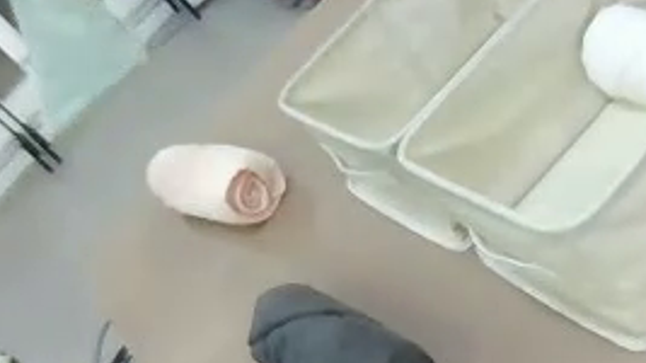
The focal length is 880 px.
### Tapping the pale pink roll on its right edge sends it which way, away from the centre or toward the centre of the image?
away from the centre

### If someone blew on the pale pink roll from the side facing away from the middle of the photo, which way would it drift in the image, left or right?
right

